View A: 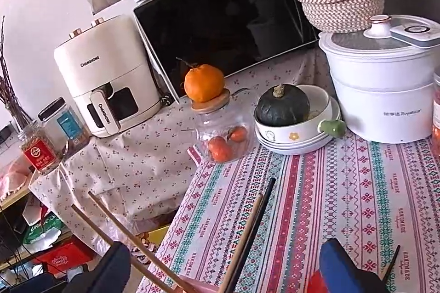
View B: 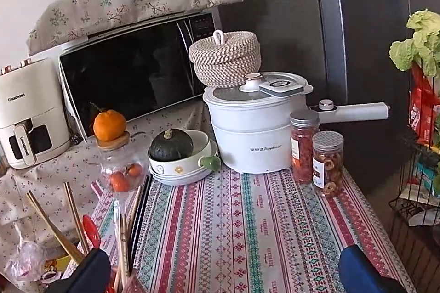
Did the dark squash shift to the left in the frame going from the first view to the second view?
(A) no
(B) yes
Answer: B
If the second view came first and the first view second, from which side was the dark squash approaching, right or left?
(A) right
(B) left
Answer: B
